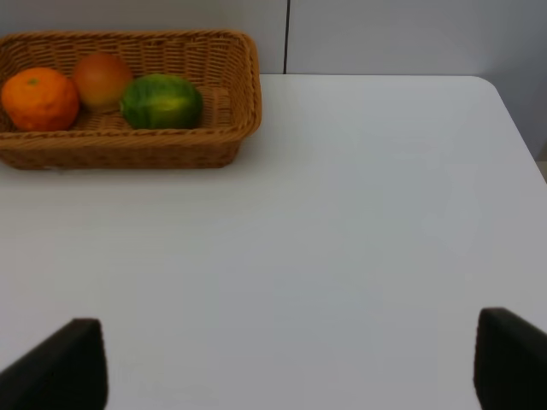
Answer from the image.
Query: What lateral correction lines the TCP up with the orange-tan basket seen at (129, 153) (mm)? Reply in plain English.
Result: 144 mm to the left to line up with the orange-tan basket seen at (129, 153).
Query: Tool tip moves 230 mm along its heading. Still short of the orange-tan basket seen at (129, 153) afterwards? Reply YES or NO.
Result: YES
